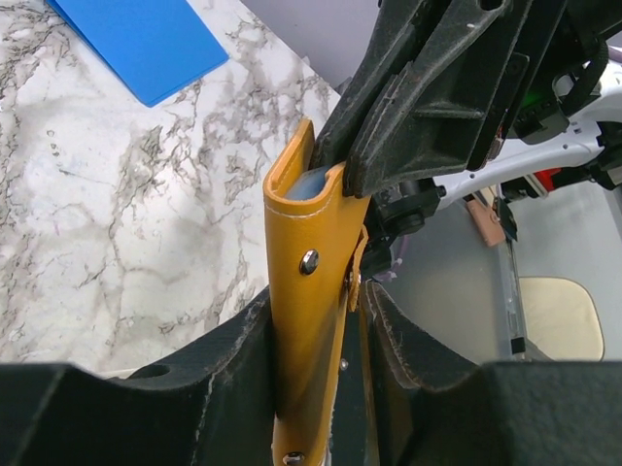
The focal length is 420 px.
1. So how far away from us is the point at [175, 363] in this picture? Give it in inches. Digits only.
3.1
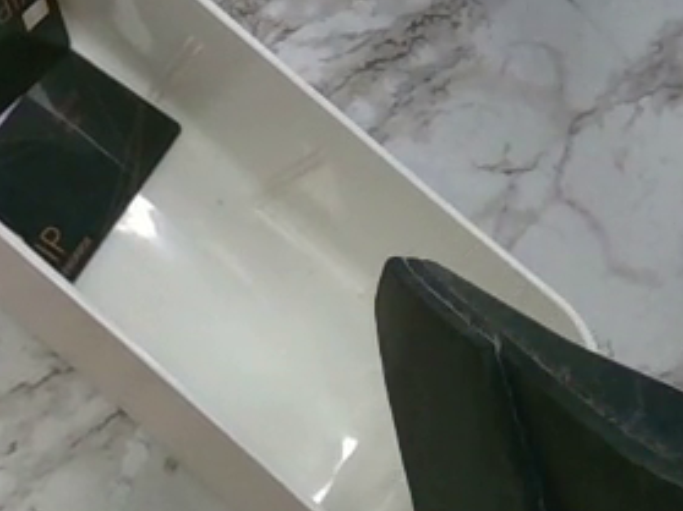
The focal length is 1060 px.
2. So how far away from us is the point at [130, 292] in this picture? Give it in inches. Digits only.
14.5
